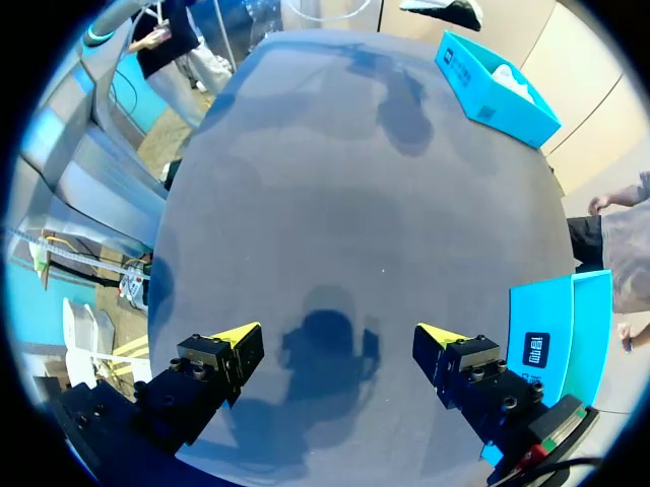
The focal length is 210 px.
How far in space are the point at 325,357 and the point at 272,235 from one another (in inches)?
7.32

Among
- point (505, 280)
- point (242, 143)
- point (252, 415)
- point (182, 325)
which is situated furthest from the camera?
point (242, 143)

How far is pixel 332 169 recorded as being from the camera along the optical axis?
0.328 metres

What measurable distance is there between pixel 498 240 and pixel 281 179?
1.283 feet

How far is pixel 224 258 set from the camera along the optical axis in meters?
0.288

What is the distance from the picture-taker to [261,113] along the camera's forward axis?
0.363 metres

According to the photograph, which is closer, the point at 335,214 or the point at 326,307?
the point at 326,307

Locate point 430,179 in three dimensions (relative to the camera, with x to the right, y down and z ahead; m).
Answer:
(0.156, -0.122, 0.330)

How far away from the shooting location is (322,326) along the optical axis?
270 mm

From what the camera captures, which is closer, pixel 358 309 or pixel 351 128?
pixel 358 309

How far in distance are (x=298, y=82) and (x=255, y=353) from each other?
1.806 ft

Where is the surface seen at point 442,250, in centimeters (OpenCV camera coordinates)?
(15.7, 0.1, 30.0)

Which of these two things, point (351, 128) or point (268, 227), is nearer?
point (268, 227)

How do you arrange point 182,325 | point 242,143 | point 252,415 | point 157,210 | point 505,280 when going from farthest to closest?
point 157,210
point 242,143
point 505,280
point 182,325
point 252,415

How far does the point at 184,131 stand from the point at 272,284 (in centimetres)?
199.0

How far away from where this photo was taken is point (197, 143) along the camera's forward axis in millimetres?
343

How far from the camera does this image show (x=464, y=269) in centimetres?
29.4

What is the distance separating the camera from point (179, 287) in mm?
272

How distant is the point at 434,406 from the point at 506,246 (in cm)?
30.4

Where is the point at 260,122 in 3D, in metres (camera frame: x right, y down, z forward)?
(-0.159, -0.258, 0.356)

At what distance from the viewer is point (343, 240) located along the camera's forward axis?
0.982 feet

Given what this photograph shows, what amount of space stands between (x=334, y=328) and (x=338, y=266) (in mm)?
84

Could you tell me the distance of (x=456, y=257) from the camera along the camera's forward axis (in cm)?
29.8
